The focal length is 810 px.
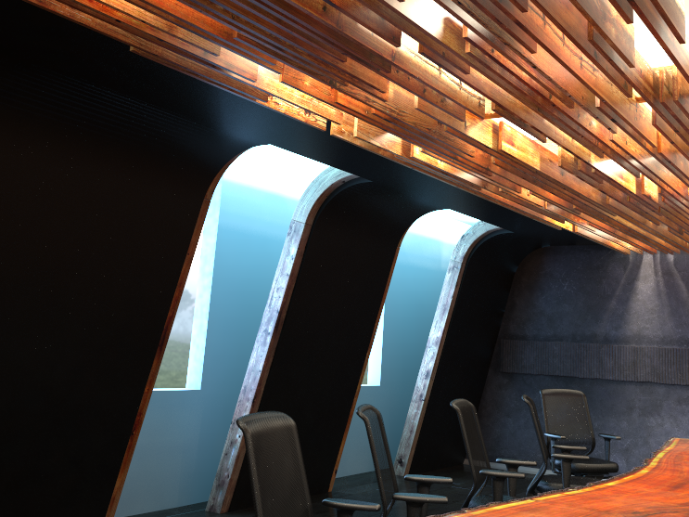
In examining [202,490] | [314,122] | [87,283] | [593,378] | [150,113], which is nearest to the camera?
[314,122]

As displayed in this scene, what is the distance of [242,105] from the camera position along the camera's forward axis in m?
5.26

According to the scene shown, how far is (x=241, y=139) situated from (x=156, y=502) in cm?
364

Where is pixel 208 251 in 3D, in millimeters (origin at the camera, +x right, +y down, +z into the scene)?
(-1394, -89, 8519)

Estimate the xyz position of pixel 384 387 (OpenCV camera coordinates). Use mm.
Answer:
(539, 1685, 11118)

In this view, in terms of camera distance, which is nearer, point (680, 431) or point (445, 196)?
point (445, 196)

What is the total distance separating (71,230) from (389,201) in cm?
347

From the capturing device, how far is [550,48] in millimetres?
3526

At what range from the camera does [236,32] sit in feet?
12.0

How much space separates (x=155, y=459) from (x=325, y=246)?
2.47 metres

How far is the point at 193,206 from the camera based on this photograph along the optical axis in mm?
6546

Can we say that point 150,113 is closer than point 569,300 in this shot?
Yes

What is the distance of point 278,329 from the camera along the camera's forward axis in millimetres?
7855

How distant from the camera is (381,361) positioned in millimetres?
11064

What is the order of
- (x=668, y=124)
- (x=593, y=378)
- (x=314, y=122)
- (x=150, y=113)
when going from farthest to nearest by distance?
(x=593, y=378) > (x=150, y=113) > (x=314, y=122) > (x=668, y=124)

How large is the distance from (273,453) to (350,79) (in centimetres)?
188

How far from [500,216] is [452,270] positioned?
1.65m

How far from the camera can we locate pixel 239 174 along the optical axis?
28.7 ft

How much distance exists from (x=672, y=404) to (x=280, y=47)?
8409 mm

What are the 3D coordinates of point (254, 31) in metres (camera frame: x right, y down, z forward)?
(-0.40, -1.01, 3.56)

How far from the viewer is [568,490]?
4.86 meters

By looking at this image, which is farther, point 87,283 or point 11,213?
point 87,283

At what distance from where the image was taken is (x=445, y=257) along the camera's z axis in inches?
496
